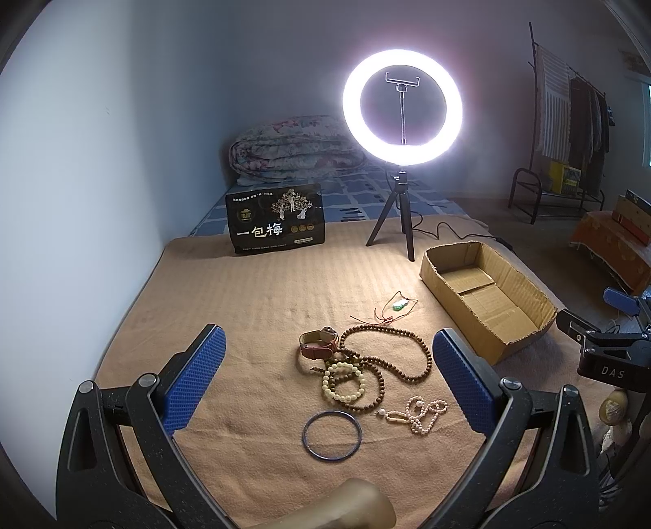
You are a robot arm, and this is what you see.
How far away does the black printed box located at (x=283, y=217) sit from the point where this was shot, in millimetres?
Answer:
595mm from the camera.
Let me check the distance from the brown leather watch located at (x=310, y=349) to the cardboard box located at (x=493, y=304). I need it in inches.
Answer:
About 14.0in apart.
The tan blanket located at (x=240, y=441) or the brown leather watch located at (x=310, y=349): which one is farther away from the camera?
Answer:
The more distant is the brown leather watch.
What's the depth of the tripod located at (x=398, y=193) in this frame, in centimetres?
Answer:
Maybe 55.0cm.
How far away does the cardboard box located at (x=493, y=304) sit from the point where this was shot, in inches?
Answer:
About 15.8in from the camera.
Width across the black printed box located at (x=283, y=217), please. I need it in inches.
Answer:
About 5.9in.
